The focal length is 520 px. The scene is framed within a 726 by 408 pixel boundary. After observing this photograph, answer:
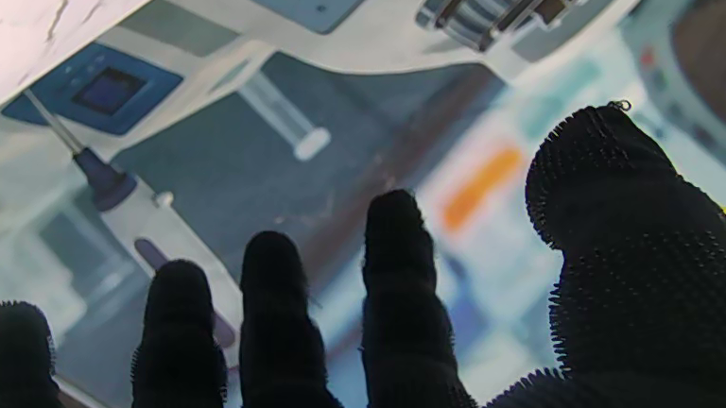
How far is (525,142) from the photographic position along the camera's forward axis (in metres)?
0.569

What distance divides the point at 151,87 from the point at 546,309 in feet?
1.460

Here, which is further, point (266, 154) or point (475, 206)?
point (475, 206)

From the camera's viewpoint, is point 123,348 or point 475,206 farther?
point 475,206

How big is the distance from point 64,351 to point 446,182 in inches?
15.06

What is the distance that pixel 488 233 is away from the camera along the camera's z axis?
0.534 m

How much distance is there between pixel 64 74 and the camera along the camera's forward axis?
1.502ft

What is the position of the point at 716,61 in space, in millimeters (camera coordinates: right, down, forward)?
(438, -177, 684)

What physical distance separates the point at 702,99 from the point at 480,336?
16.69 inches

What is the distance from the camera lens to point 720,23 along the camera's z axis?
0.696m

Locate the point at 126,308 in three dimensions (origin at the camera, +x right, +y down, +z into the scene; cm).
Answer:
(-20.4, 9.0, 42.8)

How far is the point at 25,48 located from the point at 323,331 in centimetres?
32.1

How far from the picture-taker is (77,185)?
44.0 cm

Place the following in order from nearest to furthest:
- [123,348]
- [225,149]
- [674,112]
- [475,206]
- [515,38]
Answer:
[123,348] < [225,149] < [475,206] < [515,38] < [674,112]

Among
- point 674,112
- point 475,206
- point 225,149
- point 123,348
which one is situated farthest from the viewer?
point 674,112

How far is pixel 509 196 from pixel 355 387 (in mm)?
249

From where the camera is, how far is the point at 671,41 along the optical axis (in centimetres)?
66.4

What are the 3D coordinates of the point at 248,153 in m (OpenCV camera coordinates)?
(-0.110, -0.048, 0.482)

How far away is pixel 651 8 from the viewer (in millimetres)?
662

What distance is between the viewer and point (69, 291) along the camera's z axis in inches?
16.58

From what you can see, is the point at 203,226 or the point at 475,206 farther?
the point at 475,206

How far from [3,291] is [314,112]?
31.8cm

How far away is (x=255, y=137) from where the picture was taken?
48.7 cm
